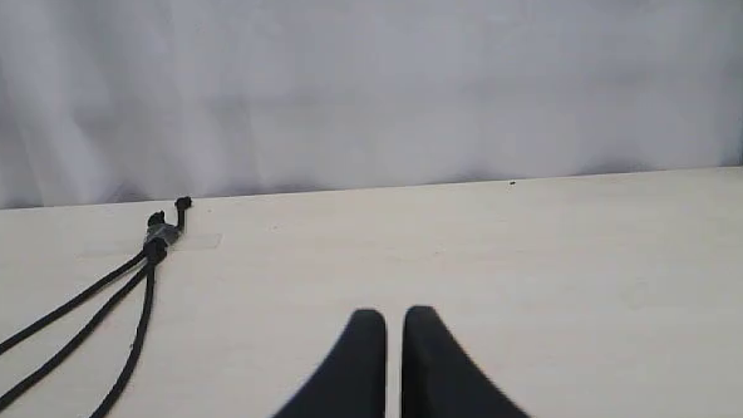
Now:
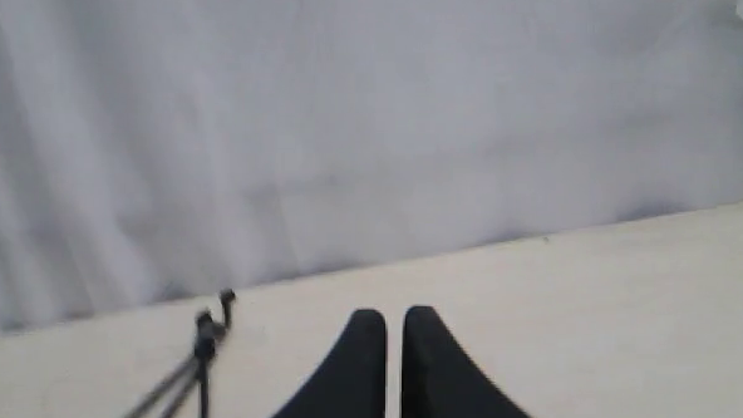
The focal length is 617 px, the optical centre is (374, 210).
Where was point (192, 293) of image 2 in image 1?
[146, 193]
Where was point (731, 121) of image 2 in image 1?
[710, 90]
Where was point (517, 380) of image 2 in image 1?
[468, 310]
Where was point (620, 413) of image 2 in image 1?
[563, 349]
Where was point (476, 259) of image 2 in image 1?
[441, 195]
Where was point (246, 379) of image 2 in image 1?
[195, 281]
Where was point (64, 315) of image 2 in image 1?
[9, 202]
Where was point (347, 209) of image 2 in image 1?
[317, 128]
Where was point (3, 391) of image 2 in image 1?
out of view
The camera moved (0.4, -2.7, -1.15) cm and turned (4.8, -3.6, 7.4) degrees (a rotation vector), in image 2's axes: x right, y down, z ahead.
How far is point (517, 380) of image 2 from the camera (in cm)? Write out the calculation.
In image 1: (468, 310)
Lens distortion: small
Corrected for the turn = (468, 310) rotated by (-4.8, 3.6, -7.4) degrees = (526, 349)
Parallax in y = 349 - 380 = -31 px
Pixels from centre = 349 - 210 = 139 px
Depth = (focal length * move down - pixels from centre * move ahead) / parallax = (617 * (-2.7) - 139 * (-1.15)) / (-31) = (-1665.9 - (-159.85)) / (-31) = -1506.05 / (-31) = 48.6 cm
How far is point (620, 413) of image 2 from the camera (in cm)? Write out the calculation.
In image 1: (563, 349)
Lens distortion: small
Corrected for the turn = (563, 349) rotated by (-4.8, 3.6, -7.4) degrees = (631, 379)
Parallax in y = 379 - 413 = -34 px
Pixels from centre = 379 - 210 = 169 px
Depth = (focal length * move down - pixels from centre * move ahead) / parallax = (617 * (-2.7) - 169 * (-1.15)) / (-34) = (-1665.9 - (-194.35)) / (-34) = -1471.55 / (-34) = 43.3 cm
